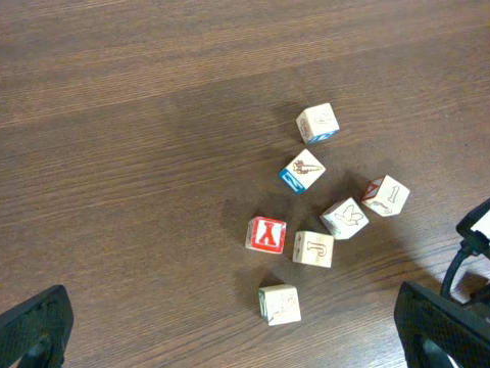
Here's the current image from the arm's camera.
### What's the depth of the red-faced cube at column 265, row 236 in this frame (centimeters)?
~31.2 centimeters

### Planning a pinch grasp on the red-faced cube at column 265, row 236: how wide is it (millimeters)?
~35 millimeters

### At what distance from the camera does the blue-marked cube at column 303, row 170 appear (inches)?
~13.0 inches

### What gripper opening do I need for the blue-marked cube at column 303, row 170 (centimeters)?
~3.9 centimeters

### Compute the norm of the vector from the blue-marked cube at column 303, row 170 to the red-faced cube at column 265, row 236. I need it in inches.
~3.0 inches

